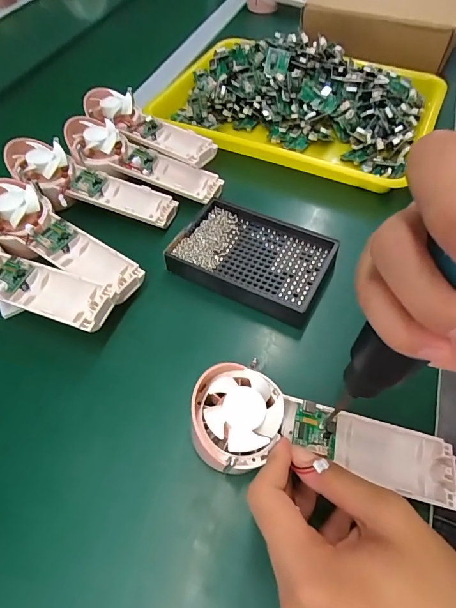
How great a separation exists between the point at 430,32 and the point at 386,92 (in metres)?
0.13

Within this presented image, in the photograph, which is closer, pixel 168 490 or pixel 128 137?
pixel 168 490

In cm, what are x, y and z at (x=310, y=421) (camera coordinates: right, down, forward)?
(5.5, 7.8, 24.3)

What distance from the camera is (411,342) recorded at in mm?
145

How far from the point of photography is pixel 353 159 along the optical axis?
1.390 feet

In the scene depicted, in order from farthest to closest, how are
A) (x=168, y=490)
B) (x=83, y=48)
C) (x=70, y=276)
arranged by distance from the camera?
(x=83, y=48)
(x=70, y=276)
(x=168, y=490)

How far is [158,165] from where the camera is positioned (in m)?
0.41

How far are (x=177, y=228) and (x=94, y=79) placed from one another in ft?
1.89

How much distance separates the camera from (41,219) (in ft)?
1.15

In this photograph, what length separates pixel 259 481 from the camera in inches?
7.63

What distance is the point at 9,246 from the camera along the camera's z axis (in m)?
0.34

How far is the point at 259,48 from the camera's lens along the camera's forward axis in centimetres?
46.5

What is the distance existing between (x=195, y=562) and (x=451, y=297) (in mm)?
212

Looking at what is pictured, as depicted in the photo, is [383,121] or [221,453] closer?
[221,453]

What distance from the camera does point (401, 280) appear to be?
135mm

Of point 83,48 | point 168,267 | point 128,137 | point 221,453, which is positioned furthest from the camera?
point 83,48

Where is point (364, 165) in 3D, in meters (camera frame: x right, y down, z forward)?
(0.152, -0.155, 0.409)

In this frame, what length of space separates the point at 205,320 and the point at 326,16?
0.50 metres

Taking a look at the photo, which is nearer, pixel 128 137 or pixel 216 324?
pixel 216 324

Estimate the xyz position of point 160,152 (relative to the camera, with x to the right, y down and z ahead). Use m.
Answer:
(-0.074, -0.167, 0.405)

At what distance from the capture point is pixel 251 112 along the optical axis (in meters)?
0.46

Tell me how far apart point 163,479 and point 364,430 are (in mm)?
155

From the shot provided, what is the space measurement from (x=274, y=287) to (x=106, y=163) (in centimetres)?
22.7
